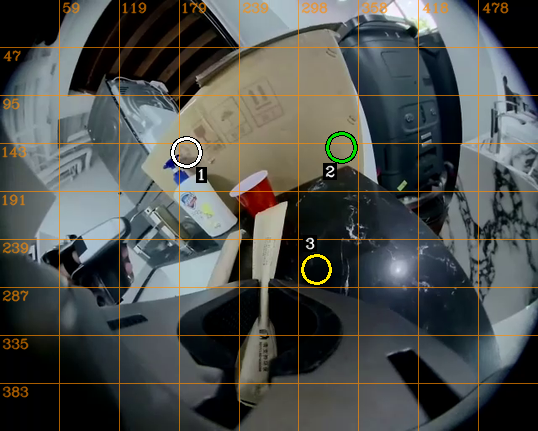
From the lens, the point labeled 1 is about 22.0 centimeters away.
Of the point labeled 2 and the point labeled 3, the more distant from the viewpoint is the point labeled 2.
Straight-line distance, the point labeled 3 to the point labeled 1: 30.3 centimeters.
